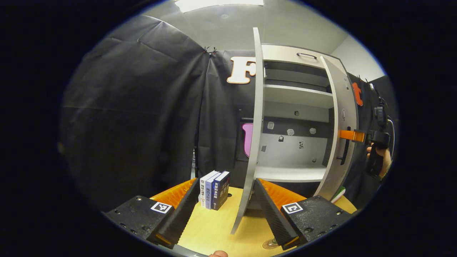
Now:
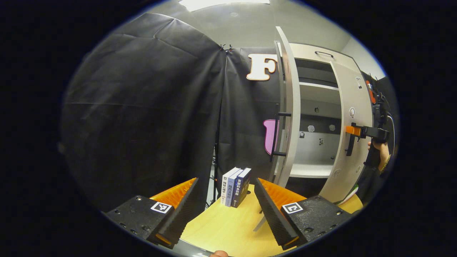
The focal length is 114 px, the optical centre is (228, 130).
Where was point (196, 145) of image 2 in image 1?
[174, 148]
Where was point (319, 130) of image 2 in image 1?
[299, 133]
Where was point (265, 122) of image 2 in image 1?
[243, 126]
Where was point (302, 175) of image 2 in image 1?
[279, 179]
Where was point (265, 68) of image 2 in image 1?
[246, 71]
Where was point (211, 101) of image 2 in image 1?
[190, 105]
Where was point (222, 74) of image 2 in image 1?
[203, 77]
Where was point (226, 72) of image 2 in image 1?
[207, 76]
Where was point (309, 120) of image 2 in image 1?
[288, 124]
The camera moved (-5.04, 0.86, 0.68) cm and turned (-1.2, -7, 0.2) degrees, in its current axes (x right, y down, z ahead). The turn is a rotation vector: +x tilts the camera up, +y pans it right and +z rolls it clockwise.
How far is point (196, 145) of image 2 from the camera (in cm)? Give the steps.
Same point in image 1: (174, 148)
Lens distortion: too large to triangulate
Depth ≈ 67.0 cm
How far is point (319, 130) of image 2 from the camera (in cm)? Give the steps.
Same point in image 1: (299, 133)
Lens distortion: too large to triangulate
Depth ≈ 55.2 cm
